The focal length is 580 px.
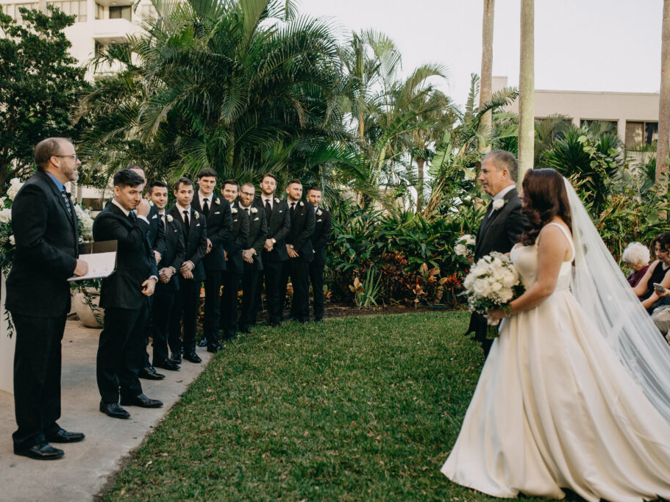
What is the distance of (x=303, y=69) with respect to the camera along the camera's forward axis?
12.5 metres

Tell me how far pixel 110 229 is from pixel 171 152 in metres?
8.06

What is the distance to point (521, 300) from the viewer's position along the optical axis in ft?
13.2

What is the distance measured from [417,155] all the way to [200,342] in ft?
33.6

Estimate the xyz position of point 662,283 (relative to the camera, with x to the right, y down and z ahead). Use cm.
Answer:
(382, 38, 684)

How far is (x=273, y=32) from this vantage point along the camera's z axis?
41.3ft

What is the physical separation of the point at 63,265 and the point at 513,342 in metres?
3.24

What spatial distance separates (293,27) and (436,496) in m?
10.9

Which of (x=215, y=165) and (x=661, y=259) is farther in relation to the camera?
(x=215, y=165)

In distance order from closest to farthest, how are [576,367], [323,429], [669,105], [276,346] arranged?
[576,367], [323,429], [276,346], [669,105]

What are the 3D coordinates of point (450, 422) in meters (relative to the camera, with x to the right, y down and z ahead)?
(1.03, 1.53, 5.23)

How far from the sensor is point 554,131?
29073 millimetres

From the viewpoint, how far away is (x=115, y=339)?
5139 millimetres

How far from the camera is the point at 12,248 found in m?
5.16

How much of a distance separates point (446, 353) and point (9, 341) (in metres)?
5.34

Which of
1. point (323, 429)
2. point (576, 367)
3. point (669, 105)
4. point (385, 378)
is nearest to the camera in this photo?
point (576, 367)

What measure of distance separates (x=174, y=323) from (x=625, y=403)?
540 centimetres

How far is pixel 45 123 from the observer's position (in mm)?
20593

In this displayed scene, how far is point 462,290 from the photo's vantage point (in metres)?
12.6

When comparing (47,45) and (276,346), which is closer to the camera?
(276,346)

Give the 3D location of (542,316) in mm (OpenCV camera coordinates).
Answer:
(1431, 452, 4039)

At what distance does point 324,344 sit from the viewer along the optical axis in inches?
334
